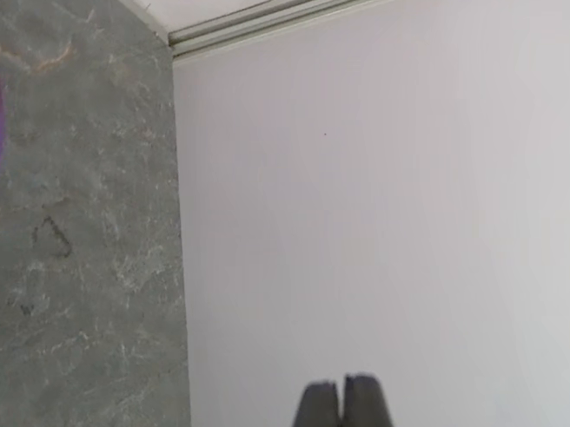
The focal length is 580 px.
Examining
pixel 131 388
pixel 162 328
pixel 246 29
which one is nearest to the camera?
pixel 131 388

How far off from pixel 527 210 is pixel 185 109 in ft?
1.590

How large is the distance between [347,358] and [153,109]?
0.371 metres

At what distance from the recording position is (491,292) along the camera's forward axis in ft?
2.282

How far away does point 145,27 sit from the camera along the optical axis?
766 mm

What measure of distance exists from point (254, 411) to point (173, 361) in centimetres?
12.4

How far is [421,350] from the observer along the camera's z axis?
71.3 centimetres

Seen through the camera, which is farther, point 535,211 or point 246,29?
point 246,29

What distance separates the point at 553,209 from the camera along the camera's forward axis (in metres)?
0.684

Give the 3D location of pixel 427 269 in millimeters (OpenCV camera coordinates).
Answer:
(174, 58, 722)

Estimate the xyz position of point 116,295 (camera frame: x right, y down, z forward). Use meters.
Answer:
(-0.161, 0.068, 0.616)

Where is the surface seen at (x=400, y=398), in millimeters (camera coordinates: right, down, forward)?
(135, 189, 713)

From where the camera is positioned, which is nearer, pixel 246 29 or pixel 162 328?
pixel 162 328

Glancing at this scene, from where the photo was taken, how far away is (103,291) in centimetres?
59.8

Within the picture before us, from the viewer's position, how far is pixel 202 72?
860 millimetres

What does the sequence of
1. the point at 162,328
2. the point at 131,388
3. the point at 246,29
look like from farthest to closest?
1. the point at 246,29
2. the point at 162,328
3. the point at 131,388

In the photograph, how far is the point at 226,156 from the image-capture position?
32.49 inches

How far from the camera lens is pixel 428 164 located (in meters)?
0.738

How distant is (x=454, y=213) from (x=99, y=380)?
1.385ft

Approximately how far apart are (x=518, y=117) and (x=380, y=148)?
17.9 cm

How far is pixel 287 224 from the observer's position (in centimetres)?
78.5

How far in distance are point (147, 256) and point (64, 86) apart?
0.197m

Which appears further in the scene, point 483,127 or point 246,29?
point 246,29
